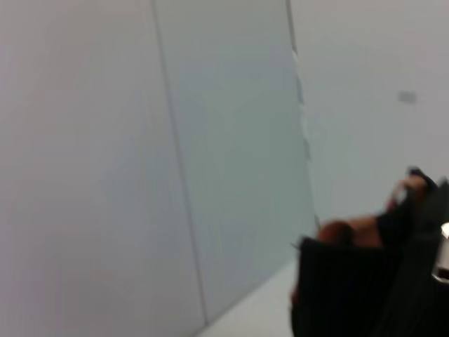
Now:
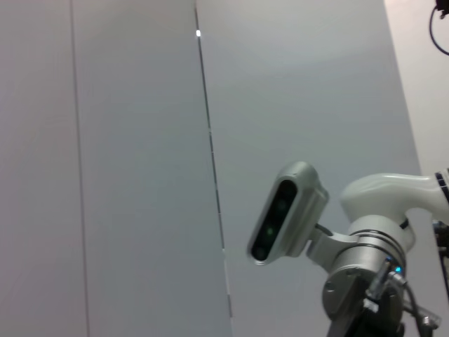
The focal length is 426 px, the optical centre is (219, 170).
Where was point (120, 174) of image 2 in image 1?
[197, 11]
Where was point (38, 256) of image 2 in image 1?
[130, 94]
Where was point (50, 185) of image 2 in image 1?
[131, 22]
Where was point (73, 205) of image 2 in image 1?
[155, 44]
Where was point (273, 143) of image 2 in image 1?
out of view
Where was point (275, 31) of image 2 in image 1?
out of view
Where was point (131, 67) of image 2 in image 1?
out of view
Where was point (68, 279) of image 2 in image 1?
[160, 117]
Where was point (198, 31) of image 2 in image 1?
out of view
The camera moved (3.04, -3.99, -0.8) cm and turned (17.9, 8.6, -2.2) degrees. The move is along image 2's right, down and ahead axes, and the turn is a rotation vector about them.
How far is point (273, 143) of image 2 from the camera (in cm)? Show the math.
Match in image 1: out of view, so can't triangulate
Depth ≈ 89.7 cm
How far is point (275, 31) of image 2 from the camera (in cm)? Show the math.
Match in image 1: out of view, so can't triangulate
Depth ≈ 92.5 cm
